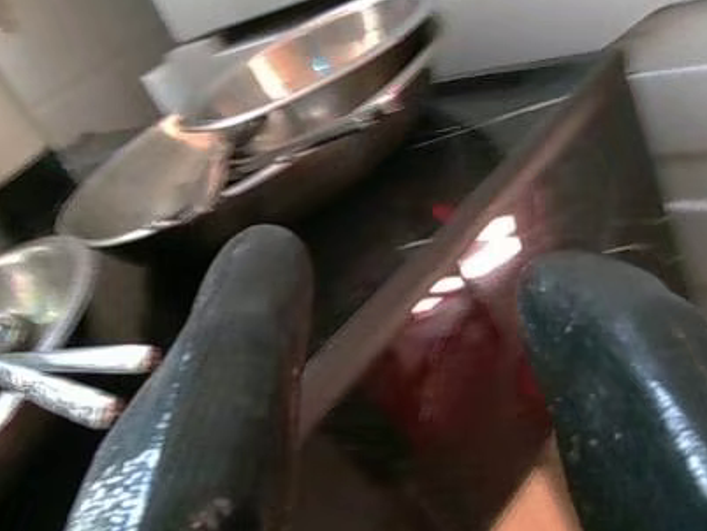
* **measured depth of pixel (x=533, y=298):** 3.7 in
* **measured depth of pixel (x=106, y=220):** 12.7 in
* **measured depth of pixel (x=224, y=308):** 3.0 in
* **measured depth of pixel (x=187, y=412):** 2.4 in
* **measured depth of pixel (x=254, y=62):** 14.8 in
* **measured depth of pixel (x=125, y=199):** 13.5 in
